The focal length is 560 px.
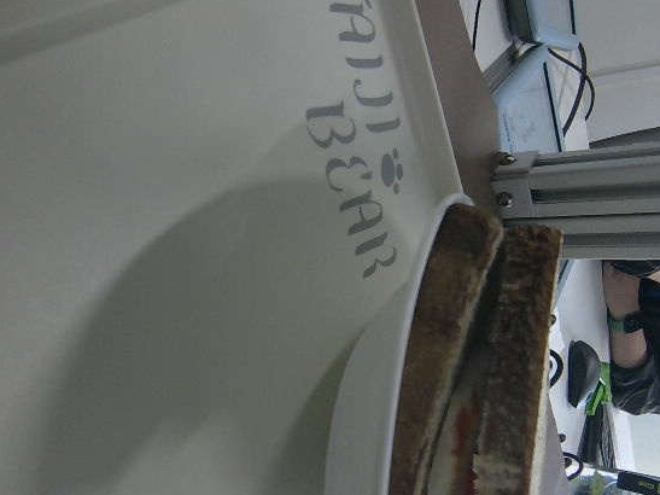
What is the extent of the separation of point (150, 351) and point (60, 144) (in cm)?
5.8

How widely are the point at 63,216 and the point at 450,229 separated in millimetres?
100

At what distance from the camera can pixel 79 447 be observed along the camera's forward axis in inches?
5.35

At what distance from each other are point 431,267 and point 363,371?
0.123 ft

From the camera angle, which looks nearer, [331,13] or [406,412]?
[406,412]

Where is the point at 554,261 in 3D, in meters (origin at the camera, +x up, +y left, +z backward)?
(-0.004, -0.061, -0.153)

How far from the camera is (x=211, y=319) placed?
171mm

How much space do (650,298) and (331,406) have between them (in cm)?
108.1

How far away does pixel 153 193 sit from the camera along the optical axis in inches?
6.13

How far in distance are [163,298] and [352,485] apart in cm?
7.2

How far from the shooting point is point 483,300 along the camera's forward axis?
0.15m

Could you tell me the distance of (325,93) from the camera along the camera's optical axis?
21.9 cm

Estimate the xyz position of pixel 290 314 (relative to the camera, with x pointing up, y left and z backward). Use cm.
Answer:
(-2.4, 1.4, -20.0)

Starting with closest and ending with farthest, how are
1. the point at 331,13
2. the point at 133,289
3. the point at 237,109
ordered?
1. the point at 133,289
2. the point at 237,109
3. the point at 331,13

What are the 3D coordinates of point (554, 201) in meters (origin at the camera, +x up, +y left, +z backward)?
(0.028, -0.135, -0.339)

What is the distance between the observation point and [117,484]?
0.14 m

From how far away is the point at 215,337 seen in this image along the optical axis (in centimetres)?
17.2

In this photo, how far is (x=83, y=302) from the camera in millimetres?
138

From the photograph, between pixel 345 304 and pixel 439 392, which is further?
pixel 345 304

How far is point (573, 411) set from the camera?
2.976 ft

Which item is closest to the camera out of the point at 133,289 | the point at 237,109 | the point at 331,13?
the point at 133,289

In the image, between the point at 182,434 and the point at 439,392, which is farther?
the point at 182,434

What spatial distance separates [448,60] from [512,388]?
0.22 metres
